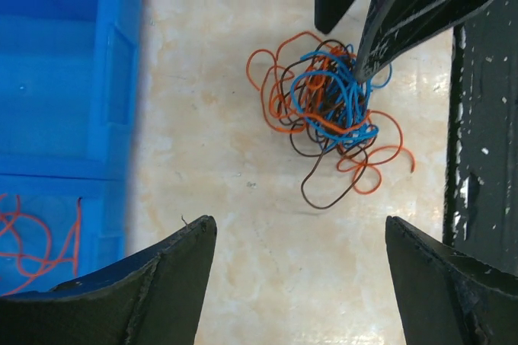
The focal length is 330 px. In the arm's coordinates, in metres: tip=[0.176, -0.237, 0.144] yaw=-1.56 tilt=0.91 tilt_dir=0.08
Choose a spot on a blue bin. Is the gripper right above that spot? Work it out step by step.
Blue bin: pixel (55, 47)
Spot straight below the gripper: (314, 211)
Error right in the image ~ -0.229 m
Error up in the image ~ 0.145 m
Image right, in the arm's axes = (cos(yaw), sin(yaw)) = (cos(-1.56), sin(-1.56)) = (0.011, -1.000)
Image up, in the arm's axes = (-sin(yaw), cos(yaw)) = (1.000, 0.011)
Move = error right * image right + error up * image up = -0.229 * (0.011, -1.000) + 0.145 * (1.000, 0.011) = (0.142, 0.231) m
Target = tip + move = (0.176, -0.237) + (0.142, 0.231) = (0.318, -0.006) m
Length of the move = sqrt(0.142**2 + 0.231**2) = 0.271 m
Lined up (within 0.02 m)? 0.271 >= 0.02, so no
